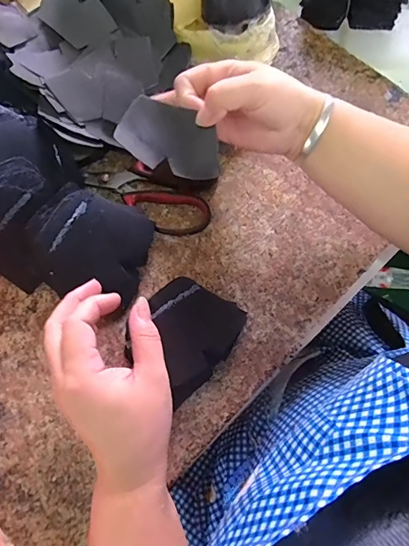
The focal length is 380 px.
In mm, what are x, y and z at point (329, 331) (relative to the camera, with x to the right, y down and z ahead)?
(155, 72, 470)

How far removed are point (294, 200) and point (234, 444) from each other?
0.856ft

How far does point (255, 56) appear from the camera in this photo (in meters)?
0.40

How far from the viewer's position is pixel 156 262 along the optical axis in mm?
390

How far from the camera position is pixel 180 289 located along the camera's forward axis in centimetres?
36.1

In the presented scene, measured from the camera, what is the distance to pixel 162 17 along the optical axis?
40.1 centimetres

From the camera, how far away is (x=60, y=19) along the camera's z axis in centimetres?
39.8

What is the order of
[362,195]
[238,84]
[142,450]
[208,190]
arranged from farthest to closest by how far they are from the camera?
[208,190] > [362,195] > [238,84] > [142,450]

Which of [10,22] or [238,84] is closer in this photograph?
[238,84]

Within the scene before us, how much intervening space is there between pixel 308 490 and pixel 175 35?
44.5 centimetres

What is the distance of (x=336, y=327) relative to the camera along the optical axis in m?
0.47

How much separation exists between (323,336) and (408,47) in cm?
36.6

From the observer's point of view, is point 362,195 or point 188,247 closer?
point 362,195

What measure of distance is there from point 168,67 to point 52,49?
0.402ft

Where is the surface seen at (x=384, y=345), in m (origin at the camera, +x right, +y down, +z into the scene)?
(0.208, 0.084, 0.438)

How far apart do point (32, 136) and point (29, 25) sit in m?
0.14

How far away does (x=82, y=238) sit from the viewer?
1.164 feet

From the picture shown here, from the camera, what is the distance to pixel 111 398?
0.765 feet

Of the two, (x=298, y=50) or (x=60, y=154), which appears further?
(x=298, y=50)

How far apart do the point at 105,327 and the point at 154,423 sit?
0.15 meters

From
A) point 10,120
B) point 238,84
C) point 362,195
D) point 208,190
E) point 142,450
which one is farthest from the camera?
point 208,190

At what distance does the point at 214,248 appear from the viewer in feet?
1.28

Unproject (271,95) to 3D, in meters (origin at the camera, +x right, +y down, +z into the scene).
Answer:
(0.050, -0.132, 0.282)
